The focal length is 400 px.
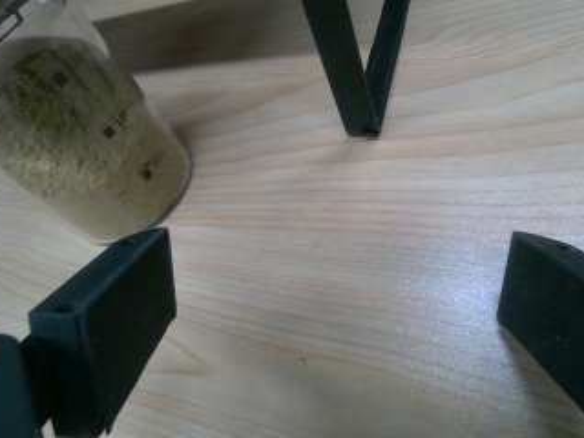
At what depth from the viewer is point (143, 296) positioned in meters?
0.076

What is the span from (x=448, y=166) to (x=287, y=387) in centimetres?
7.6

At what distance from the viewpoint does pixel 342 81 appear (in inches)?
4.47

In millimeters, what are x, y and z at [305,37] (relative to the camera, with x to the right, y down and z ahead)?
(6, -82, 178)

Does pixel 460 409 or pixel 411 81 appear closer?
pixel 460 409

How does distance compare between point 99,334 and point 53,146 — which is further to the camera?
point 53,146

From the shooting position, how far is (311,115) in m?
0.147

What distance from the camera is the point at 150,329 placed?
7.8cm

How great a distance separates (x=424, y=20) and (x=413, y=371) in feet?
0.447

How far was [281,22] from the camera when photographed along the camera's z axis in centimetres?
19.3

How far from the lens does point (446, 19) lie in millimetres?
154

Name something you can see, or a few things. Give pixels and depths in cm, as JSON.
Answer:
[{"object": "tan powder", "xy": [86, 154], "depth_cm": 11.9}]

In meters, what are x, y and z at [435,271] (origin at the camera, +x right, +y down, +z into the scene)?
(0.036, 0.013, 0.100)

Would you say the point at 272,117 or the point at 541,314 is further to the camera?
the point at 272,117

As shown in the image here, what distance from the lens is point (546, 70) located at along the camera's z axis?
12.4 centimetres

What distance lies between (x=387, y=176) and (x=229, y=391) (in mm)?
75

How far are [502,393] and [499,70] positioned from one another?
0.103 metres

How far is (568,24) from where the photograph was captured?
5.18 inches
